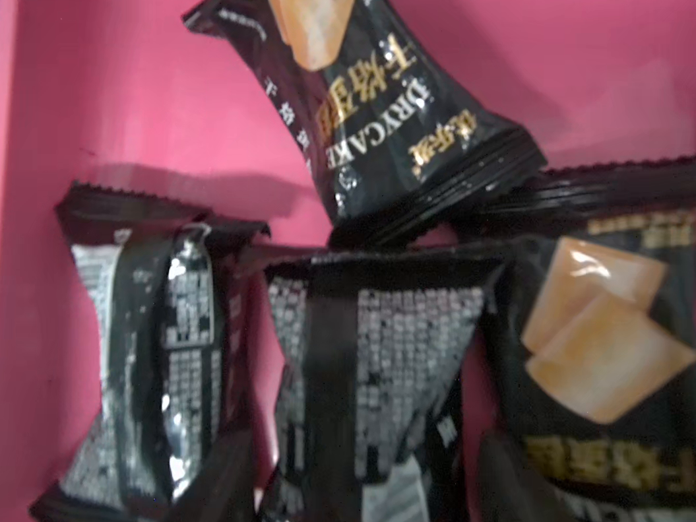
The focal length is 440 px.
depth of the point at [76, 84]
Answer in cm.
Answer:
Close to 11.4 cm.
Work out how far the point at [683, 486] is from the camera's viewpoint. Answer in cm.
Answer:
Maybe 8.6 cm.
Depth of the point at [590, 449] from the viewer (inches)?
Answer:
3.6 in or so.
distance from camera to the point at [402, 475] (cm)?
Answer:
8.7 cm or so.
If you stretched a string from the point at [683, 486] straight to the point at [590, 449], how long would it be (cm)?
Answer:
approx 1.6 cm
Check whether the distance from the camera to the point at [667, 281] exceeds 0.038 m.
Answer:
Yes.
